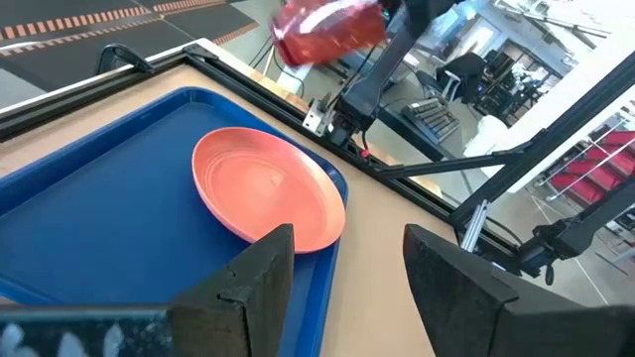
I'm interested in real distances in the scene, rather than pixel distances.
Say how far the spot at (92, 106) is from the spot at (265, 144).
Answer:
286mm
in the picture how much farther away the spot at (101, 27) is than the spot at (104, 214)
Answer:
2113mm
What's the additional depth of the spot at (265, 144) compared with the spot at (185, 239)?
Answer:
188mm
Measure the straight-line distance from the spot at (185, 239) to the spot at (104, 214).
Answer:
97mm
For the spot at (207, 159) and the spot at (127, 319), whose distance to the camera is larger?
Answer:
The spot at (207, 159)
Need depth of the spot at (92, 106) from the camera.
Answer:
518mm
